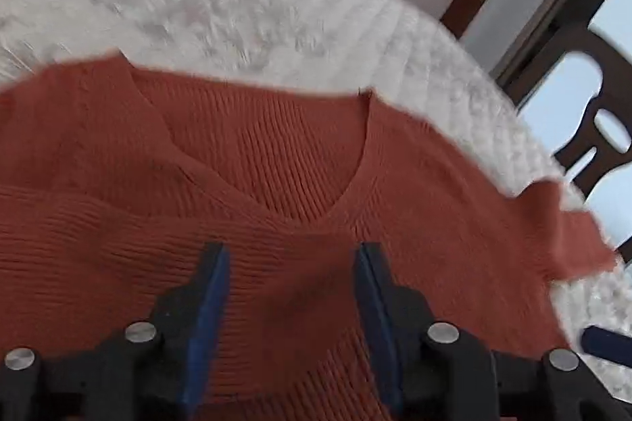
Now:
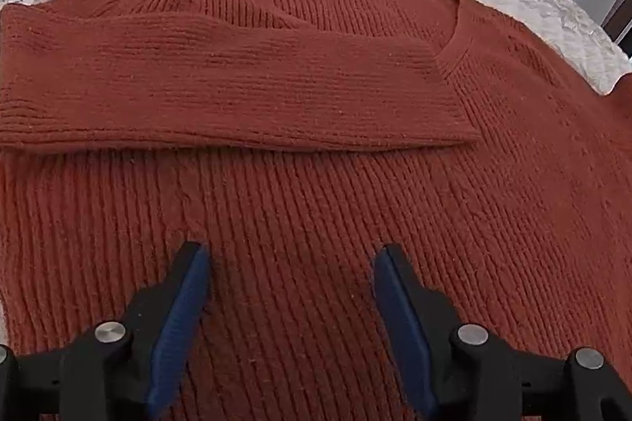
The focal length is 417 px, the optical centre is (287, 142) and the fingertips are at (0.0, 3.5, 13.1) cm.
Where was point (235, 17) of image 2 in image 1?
[127, 170]
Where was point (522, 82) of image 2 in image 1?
[432, 208]
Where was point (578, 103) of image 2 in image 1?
[486, 220]
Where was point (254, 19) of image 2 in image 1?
[147, 172]
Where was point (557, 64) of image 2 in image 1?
[468, 172]
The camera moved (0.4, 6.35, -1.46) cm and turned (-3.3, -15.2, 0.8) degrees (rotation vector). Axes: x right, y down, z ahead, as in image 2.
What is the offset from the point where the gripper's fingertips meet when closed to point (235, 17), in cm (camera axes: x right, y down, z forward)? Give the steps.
Same point in image 1: (127, 170)
Lens distortion: small
Without the rotation = (127, 170) rotated by (3.3, 15.2, -0.8) degrees = (245, 146)
Parallax in y = 146 - 17 = 129 px
Pixels from centre = 146 - 142 = 4 px
Depth = (focal length × move down - pixels from centre × move ahead) / parallax = (417 × 6.35 - 4 × (-1.46)) / 129 = (2647.95 - (-5.84)) / 129 = 2653.79 / 129 = 20.6 cm
Right of the camera ≈ -2.7 cm
Down from the camera ≈ -6.4 cm
Offset = (right, down, depth) - fingertips = (-2.7, -6.4, 20.6) - (0.0, 3.5, 13.1) = (-2.7, -9.9, 7.5) cm
Would the fingertips close on that exact spot? no
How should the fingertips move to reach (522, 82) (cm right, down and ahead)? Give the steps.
Same point in image 1: (432, 208)
Lens distortion: too large to triangulate
Depth ≈ 23.1 cm
Right of the camera ≈ 14.9 cm
Down from the camera ≈ -3.8 cm
Offset = (right, down, depth) - fingertips = (14.9, -3.8, 23.1) - (0.0, 3.5, 13.1) = (14.9, -7.3, 10.0) cm
Would the fingertips close on that exact spot? no
